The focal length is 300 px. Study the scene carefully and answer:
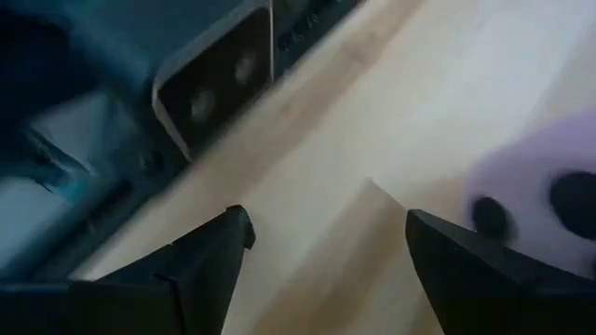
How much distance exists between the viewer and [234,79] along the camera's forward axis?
0.294ft

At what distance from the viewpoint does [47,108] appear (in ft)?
0.336

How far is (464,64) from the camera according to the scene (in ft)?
0.442

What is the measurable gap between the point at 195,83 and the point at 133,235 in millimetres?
55

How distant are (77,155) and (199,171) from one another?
40 millimetres

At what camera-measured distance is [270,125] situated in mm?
114

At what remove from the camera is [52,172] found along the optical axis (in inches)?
3.86

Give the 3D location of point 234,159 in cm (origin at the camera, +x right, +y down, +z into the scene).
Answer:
(-2.3, -0.3, 10.9)

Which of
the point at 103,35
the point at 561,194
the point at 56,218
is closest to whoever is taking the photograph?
the point at 103,35

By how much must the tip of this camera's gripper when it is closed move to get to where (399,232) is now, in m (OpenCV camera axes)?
(0.026, 0.005, 0.001)

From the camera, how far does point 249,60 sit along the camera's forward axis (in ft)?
0.296

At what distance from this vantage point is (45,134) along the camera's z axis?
10.1 centimetres

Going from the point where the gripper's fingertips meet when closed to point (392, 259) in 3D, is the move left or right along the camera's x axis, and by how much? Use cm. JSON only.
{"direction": "right", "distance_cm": 2.3}

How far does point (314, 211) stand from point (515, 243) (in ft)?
0.257

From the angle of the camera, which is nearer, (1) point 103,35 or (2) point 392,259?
(1) point 103,35

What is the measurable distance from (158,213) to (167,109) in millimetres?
42

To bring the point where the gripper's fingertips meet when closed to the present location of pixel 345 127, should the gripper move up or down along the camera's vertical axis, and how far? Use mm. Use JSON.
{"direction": "up", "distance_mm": 34}

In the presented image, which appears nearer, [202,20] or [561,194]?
[202,20]

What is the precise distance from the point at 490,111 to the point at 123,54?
137mm

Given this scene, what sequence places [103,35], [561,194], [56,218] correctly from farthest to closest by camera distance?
[561,194] → [56,218] → [103,35]

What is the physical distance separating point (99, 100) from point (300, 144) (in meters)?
0.072

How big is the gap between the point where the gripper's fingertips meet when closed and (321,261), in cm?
1.5

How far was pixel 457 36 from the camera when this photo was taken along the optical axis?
0.454 feet

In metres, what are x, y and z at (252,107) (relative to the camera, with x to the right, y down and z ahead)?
(-0.017, -0.023, 0.115)

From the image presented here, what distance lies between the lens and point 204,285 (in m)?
0.072

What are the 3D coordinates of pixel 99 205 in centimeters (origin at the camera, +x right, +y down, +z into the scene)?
(-6.5, 1.2, 9.8)
